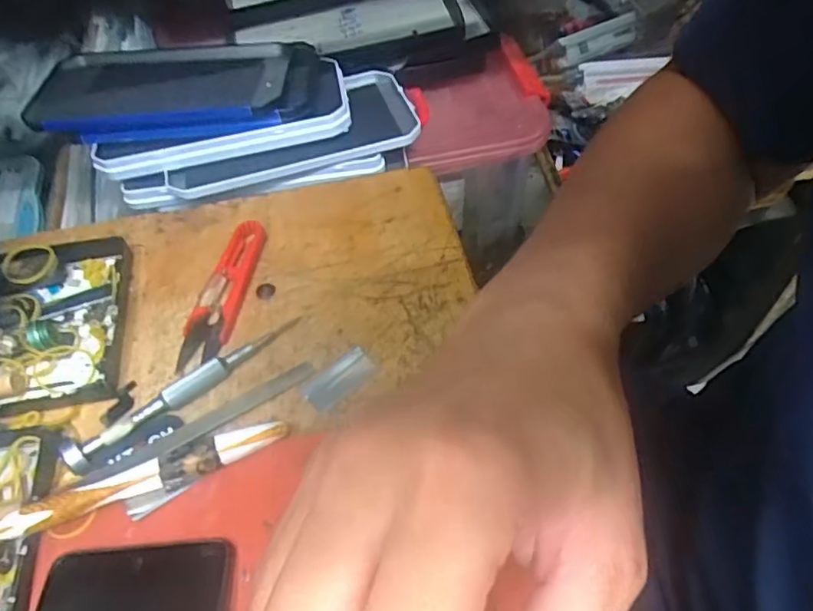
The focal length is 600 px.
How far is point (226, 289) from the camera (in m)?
0.329
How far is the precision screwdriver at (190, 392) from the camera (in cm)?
30.1
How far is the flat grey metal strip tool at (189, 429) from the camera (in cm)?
29.0
